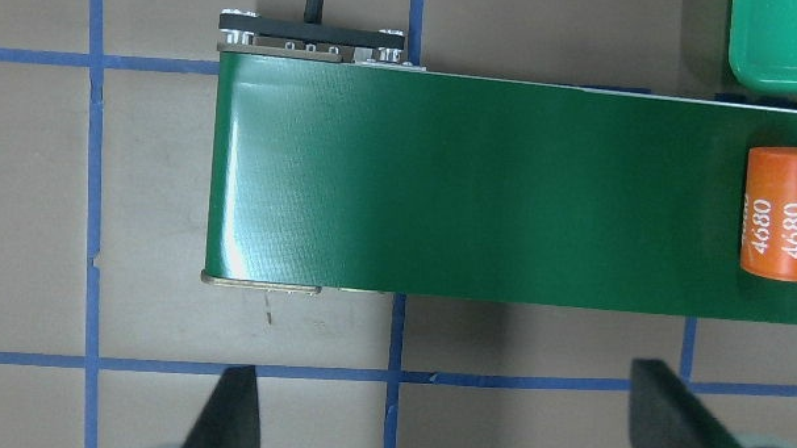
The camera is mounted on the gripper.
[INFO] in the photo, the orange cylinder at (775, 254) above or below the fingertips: Above.
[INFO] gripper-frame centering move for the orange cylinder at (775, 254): Right: 23 cm, down: 3 cm.
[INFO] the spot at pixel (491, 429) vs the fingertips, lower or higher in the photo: Lower.
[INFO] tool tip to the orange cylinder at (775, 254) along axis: 23 cm.
